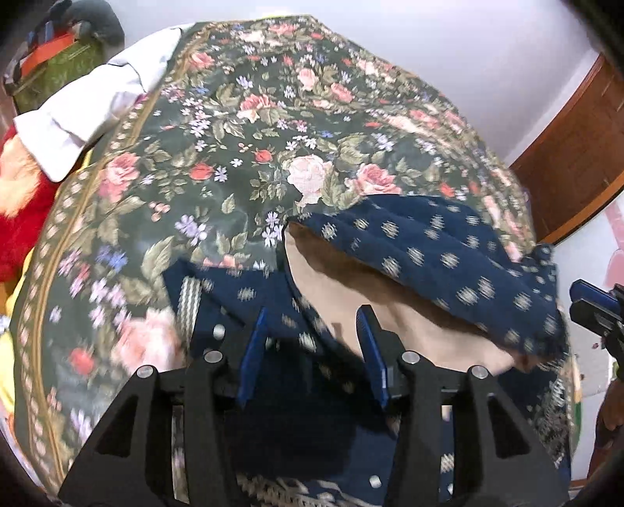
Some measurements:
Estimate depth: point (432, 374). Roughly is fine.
6 cm
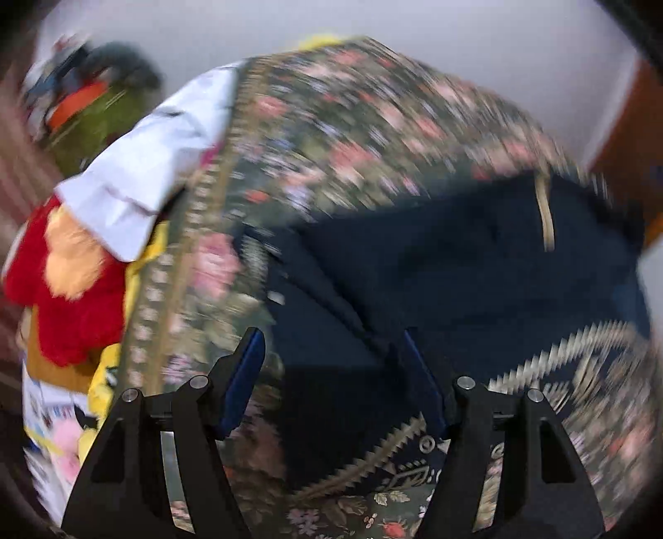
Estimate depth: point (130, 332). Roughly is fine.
16 cm
